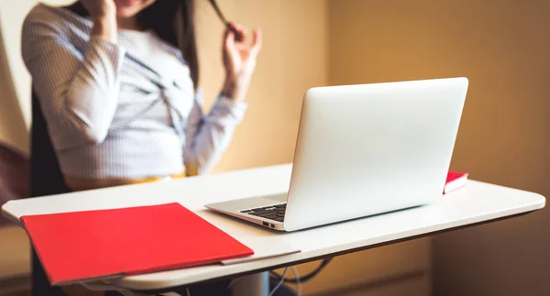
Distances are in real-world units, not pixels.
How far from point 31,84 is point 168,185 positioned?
2.43ft

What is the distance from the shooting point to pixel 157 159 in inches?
88.0

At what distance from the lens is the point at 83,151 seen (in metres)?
2.08

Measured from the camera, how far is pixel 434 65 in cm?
227

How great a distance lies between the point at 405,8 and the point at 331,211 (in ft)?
4.88

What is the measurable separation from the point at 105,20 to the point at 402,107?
1305 millimetres

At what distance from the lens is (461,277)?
2262mm

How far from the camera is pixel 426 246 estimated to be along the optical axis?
2.24 meters

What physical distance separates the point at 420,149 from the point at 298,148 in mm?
286

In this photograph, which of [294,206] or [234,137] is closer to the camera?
[294,206]

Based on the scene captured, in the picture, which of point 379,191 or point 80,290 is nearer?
point 379,191

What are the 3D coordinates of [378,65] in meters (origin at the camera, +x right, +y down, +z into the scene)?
(0.42, -0.34, 2.54)

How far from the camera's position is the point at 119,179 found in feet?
7.07

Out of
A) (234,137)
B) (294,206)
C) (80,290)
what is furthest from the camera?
(234,137)

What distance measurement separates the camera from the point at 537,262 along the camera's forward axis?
6.54 ft

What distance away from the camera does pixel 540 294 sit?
6.53 feet

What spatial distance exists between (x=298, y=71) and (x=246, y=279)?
1.49 m

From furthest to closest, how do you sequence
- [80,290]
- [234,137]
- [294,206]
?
[234,137]
[80,290]
[294,206]

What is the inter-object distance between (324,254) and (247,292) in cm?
34

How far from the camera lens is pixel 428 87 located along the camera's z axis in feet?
3.66

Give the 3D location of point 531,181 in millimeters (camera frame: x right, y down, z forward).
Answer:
(822, 109, 1989)

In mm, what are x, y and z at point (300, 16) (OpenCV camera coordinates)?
(105, -552, 2594)

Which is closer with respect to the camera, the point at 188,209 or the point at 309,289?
the point at 188,209
